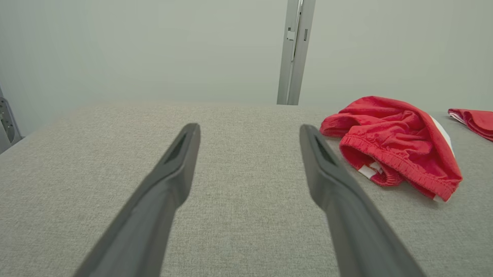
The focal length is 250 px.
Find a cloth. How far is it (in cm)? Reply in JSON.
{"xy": [394, 145], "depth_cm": 30.4}
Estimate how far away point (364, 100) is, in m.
0.428
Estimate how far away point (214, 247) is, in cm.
23.4
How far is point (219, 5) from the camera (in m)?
0.737
